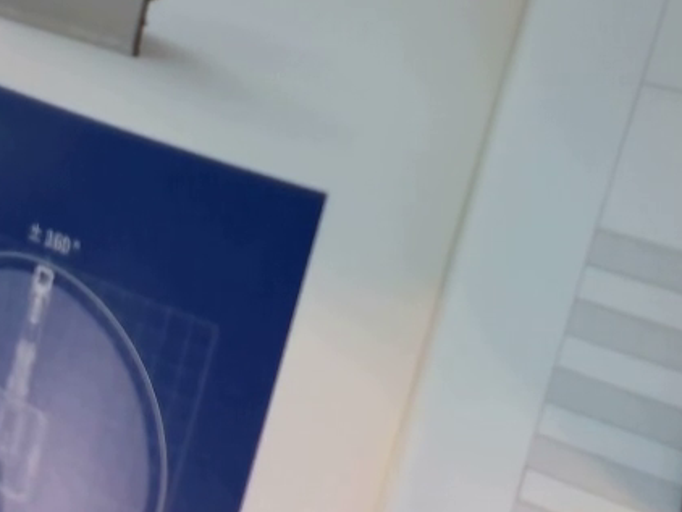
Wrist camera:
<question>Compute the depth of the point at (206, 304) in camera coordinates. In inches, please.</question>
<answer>5.8 inches</answer>
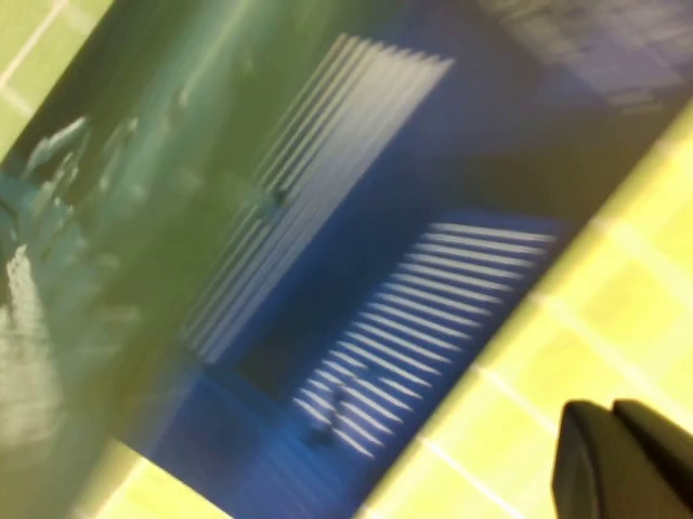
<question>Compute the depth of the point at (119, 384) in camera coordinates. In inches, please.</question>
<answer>11.3 inches</answer>
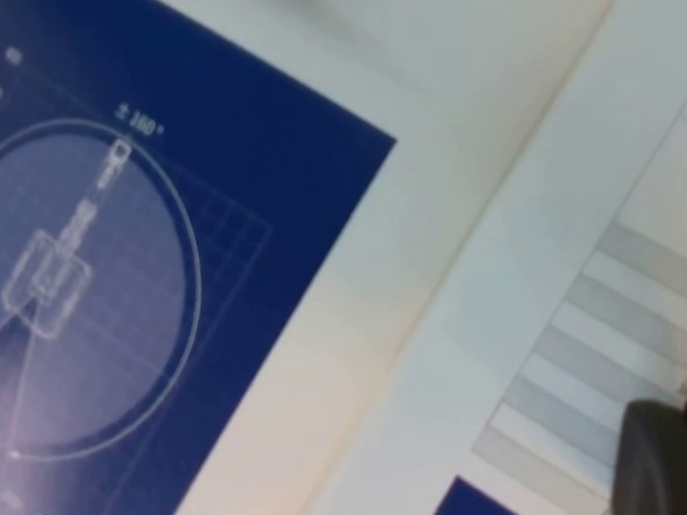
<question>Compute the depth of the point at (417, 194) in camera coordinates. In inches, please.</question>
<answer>5.0 inches</answer>
